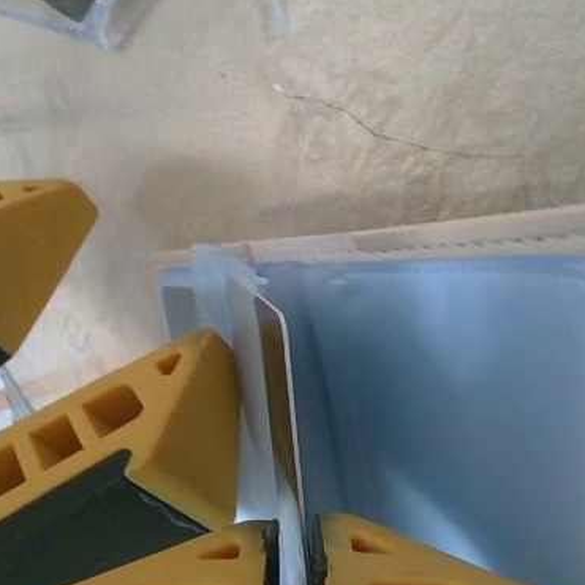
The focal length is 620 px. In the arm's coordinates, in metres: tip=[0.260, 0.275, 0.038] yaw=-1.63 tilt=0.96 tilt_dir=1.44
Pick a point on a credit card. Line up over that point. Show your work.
Credit card: at (279, 403)
Spot straight below the gripper: (407, 489)
Error right in the image: about -0.025 m
Error up in the image: about 0.007 m
Image right, in the arm's axes = (cos(yaw), sin(yaw)) = (cos(-1.63), sin(-1.63)) = (-0.059, -0.998)
Image up, in the arm's axes = (-sin(yaw), cos(yaw)) = (0.998, -0.059)
Move = error right * image right + error up * image up = -0.025 * (-0.059, -0.998) + 0.007 * (0.998, -0.059) = (0.008, 0.025) m
Goal = tip + move = (0.260, 0.275) + (0.008, 0.025) = (0.268, 0.300) m
Length of the move = sqrt(0.008^2 + 0.025^2) = 0.026 m
Lined up already (within 0.02 m)? 0.026 >= 0.02, so no
